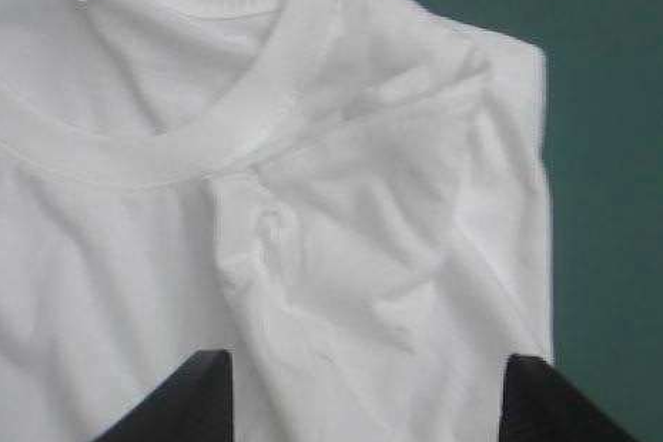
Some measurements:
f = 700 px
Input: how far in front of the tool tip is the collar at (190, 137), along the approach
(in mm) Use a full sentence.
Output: Along where the gripper points, the separation between its tips and the collar at (190, 137) is 175 millimetres.
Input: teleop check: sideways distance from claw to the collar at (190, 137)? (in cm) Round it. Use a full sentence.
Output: In the left-right direction, the collar at (190, 137) is displaced from the claw by 7 centimetres to the left.
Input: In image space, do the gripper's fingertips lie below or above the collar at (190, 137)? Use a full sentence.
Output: In the image, the gripper's fingertips are below the collar at (190, 137).
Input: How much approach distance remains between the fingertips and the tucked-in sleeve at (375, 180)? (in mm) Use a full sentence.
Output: In the pointing direction, the distance still to close between the jaws and the tucked-in sleeve at (375, 180) is 172 millimetres.
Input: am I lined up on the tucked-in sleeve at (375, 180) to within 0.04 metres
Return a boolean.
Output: True
